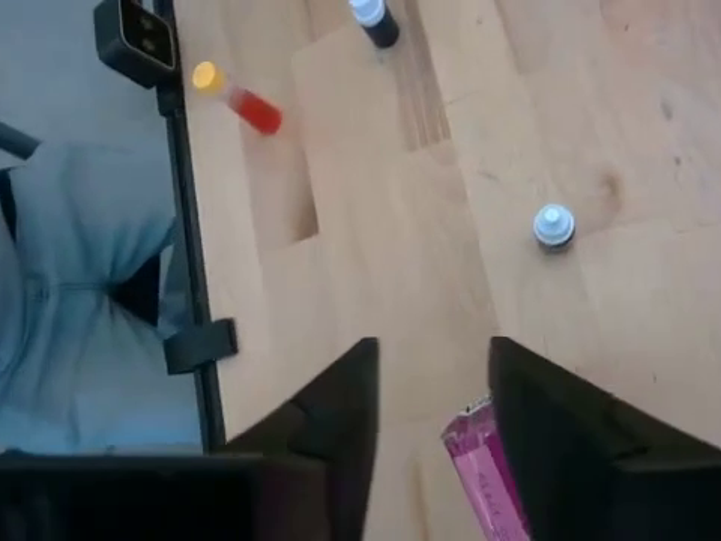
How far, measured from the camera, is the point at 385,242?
28.6 centimetres

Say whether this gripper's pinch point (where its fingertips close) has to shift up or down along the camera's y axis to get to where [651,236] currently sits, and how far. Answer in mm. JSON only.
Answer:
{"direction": "up", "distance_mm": 35}

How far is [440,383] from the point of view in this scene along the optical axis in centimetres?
26.2

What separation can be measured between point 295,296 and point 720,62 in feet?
0.848

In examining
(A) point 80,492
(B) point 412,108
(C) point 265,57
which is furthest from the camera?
(C) point 265,57

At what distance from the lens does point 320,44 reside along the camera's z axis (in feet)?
1.066

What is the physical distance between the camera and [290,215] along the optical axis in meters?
0.316

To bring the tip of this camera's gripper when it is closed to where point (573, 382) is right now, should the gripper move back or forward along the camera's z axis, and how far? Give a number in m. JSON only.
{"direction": "back", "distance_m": 0.029}

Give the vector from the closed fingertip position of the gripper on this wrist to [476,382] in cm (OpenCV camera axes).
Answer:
(4.5, 4.0, 14.5)

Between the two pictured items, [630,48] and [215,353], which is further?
[215,353]

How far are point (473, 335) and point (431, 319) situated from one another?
0.082ft

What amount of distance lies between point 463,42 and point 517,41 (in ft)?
0.103

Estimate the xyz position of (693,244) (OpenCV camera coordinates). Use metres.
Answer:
(0.158, -0.012, 0.221)

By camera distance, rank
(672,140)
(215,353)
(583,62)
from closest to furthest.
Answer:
(672,140)
(583,62)
(215,353)

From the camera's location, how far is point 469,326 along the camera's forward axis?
0.259m

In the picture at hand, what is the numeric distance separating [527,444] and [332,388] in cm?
3.5

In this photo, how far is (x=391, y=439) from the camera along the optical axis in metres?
0.269

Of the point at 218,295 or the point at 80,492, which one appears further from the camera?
the point at 218,295

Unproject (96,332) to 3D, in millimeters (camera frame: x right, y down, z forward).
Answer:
(-363, 87, 689)

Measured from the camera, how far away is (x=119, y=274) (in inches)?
28.91

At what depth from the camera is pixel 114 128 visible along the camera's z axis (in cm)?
138.5

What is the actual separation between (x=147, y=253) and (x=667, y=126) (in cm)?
71.0

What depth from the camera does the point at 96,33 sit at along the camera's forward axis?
0.337 meters

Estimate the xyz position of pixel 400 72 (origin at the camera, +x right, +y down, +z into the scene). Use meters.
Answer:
(0.025, -0.121, 0.297)

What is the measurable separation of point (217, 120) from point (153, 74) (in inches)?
2.17

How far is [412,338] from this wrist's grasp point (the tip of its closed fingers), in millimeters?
165
